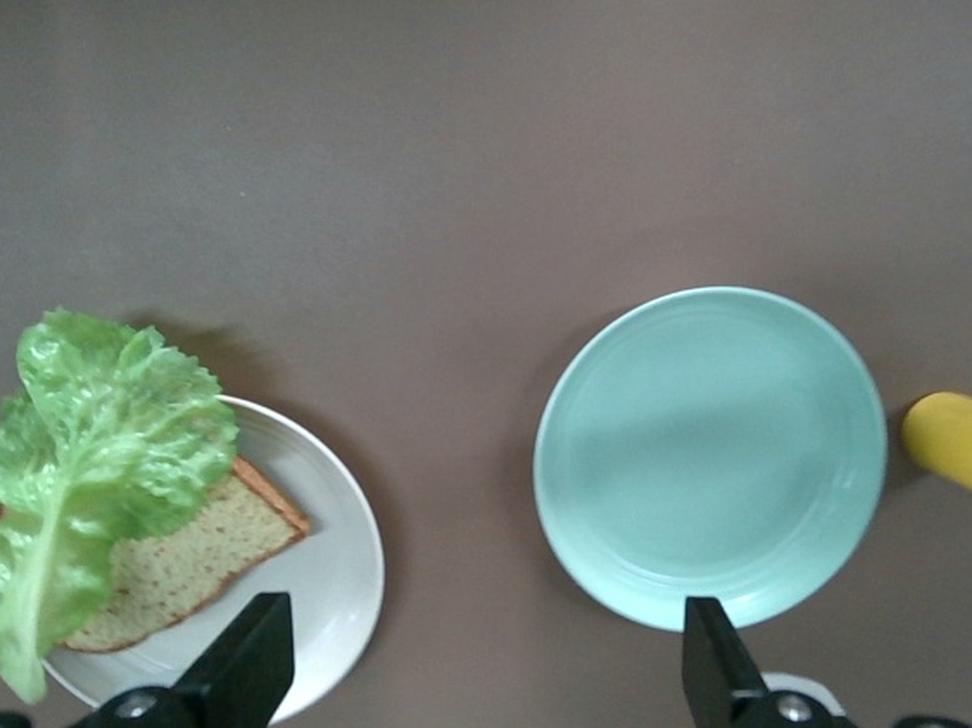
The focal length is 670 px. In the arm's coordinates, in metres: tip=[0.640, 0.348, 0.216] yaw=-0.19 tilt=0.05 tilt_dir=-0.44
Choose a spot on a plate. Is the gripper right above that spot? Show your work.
Plate: at (713, 439)
Going straight down, the gripper lands at: (497, 423)
Gap right in the picture: about 0.125 m
Gap up in the picture: about -0.013 m
Picture right, in the arm's axes = (cos(yaw), sin(yaw)) = (cos(-0.19), sin(-0.19)) = (0.982, -0.189)
Picture up, in the arm's axes = (-sin(yaw), cos(yaw)) = (0.189, 0.982)
Move = gap right * picture right + gap up * picture up = 0.125 * (0.982, -0.189) + (-0.013) * (0.189, 0.982) = (0.120, -0.036) m
Goal = tip + move = (0.640, 0.348) + (0.120, -0.036) = (0.760, 0.312) m
Distance to move = sqrt(0.120^2 + (-0.036)^2) = 0.125 m
Lined up (within 0.02 m)? 0.125 >= 0.02, so no
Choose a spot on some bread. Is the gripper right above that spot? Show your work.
Bread: at (168, 577)
Going straight down, the gripper lands at: (497, 423)
Gap right in the picture: about -0.177 m
Gap up in the picture: about -0.073 m
Picture right, in the arm's axes = (cos(yaw), sin(yaw)) = (cos(-0.19), sin(-0.19)) = (0.982, -0.189)
Picture up, in the arm's axes = (-sin(yaw), cos(yaw)) = (0.189, 0.982)
Move = gap right * picture right + gap up * picture up = -0.177 * (0.982, -0.189) + (-0.073) * (0.189, 0.982) = (-0.188, -0.038) m
Goal = tip + move = (0.640, 0.348) + (-0.188, -0.038) = (0.452, 0.310) m
Distance to move = sqrt((-0.188)^2 + (-0.038)^2) = 0.192 m
Lined up (within 0.02 m)? 0.192 >= 0.02, so no
